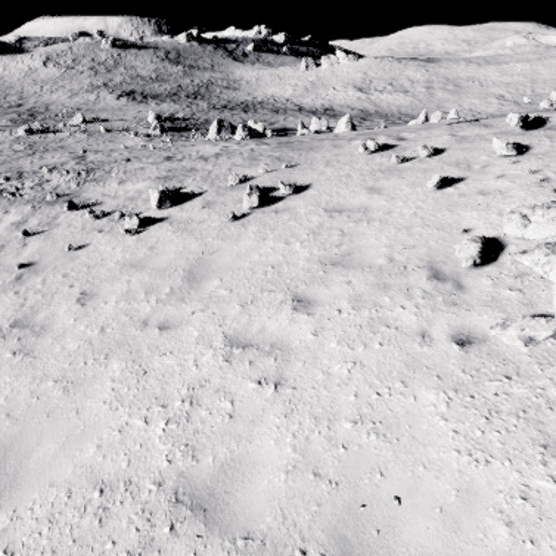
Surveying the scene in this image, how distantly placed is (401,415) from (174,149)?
74.0ft

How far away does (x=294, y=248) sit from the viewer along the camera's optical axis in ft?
27.6

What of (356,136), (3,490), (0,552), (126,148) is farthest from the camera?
(126,148)

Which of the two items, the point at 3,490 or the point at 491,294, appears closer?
the point at 3,490

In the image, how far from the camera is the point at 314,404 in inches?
200

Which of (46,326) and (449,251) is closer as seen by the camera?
(449,251)

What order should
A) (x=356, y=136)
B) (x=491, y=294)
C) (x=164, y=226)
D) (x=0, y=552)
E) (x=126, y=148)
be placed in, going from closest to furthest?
(x=0, y=552), (x=491, y=294), (x=164, y=226), (x=356, y=136), (x=126, y=148)

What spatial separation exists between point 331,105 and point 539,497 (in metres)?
63.7

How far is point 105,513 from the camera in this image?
4682mm

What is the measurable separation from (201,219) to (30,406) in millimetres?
5684

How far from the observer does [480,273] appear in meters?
6.23

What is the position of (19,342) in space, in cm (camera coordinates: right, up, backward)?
(-399, -99, -766)

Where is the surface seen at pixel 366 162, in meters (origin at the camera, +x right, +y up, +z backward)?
(2.26, 2.92, -11.69)

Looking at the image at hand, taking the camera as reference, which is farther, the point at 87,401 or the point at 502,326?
the point at 87,401

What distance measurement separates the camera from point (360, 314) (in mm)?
6152

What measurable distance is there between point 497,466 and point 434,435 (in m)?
0.60

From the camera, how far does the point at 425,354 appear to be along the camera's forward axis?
17.1ft

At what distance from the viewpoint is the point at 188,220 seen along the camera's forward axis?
11.0 metres

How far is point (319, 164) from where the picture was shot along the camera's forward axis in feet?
41.9

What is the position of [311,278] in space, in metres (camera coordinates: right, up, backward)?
(0.55, 0.01, -7.33)

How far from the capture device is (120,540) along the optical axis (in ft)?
14.5

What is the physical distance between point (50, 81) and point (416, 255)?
291 ft

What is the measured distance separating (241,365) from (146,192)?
9523 mm
